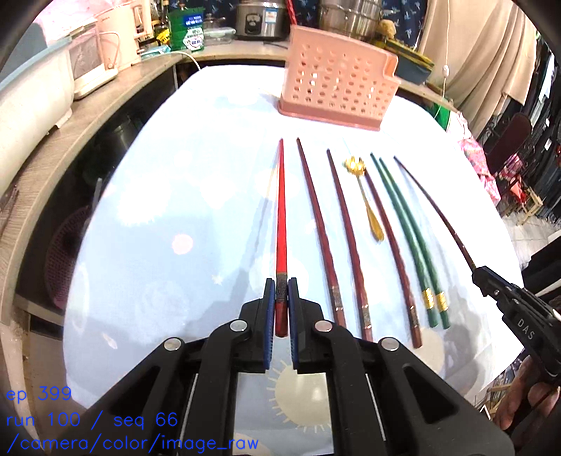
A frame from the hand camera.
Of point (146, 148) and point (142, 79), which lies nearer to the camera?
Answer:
point (146, 148)
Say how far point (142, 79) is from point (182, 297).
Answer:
~45.7 cm
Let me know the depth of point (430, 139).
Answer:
~36.5 cm
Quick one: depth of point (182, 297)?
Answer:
~15.2 cm
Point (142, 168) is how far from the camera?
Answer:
~21.7 cm
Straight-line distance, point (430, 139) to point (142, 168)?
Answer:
~53.7 cm
